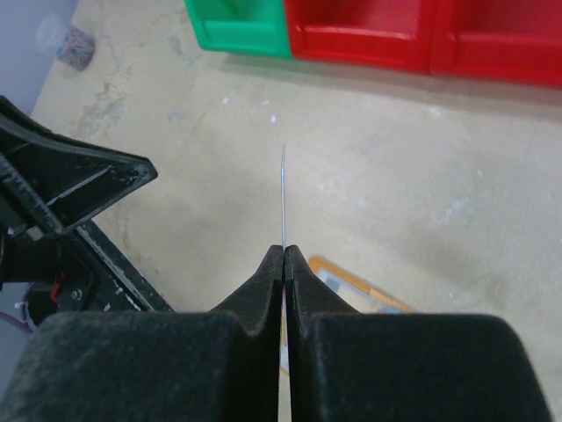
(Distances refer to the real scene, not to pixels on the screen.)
1. Please give distance of the spot at pixel 449,249 from the spot at pixel 450,57.
It comes to 0.133 m.
2. What depth would a depth sensor at the camera report for the spot at pixel 381,170?
I'd say 0.283 m.
3. Compute the norm of the vector from the spot at pixel 454,186 to the spot at pixel 214,218.
I'd say 0.230 m.
4. Which one is farther, camera-wise: the spot at pixel 454,186 or the spot at pixel 110,406?
The spot at pixel 454,186 sits farther back.
5. Let me know how far beyond the spot at pixel 214,218 the spot at pixel 39,275 sits along the viewing direction.
Looks like 0.085 m.
6. Not the pixel distance, the real one: how far is the spot at pixel 39,275 from the spot at pixel 381,170?
It's about 0.451 m.
